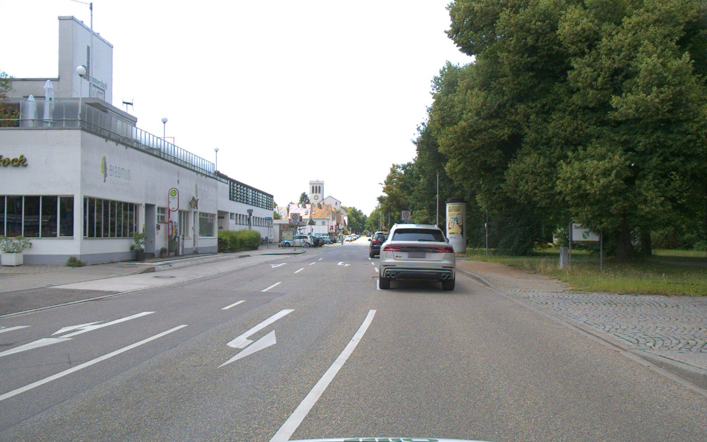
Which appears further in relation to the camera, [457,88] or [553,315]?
[457,88]

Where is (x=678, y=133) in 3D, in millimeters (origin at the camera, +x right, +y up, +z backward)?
(9862, 2468, -18356)

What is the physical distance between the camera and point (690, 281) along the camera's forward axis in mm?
15729

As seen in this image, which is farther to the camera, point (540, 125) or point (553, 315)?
point (540, 125)

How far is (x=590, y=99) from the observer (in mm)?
20052

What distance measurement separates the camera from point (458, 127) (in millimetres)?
23340

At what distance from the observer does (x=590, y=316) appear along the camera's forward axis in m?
10.6

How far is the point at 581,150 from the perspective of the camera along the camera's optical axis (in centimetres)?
2112

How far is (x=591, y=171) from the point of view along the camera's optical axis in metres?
19.0

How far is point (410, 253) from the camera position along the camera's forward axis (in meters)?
14.3

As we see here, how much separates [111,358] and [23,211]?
18184 millimetres

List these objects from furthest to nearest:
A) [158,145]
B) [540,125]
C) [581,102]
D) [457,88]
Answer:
1. [158,145]
2. [457,88]
3. [540,125]
4. [581,102]

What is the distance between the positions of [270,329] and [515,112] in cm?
1681

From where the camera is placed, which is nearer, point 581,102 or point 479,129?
point 581,102

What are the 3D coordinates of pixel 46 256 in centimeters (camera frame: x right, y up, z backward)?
(-1170, -141, -2225)

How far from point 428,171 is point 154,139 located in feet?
76.9

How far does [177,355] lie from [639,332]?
656 centimetres

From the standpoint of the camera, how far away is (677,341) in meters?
8.29

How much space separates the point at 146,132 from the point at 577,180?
20.4 metres

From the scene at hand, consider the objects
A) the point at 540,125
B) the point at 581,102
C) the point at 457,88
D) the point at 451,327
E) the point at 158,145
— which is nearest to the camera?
the point at 451,327

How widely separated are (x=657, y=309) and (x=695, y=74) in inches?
459

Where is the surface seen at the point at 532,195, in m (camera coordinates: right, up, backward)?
(7.47, 0.91, -25.62)

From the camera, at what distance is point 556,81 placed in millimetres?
23084
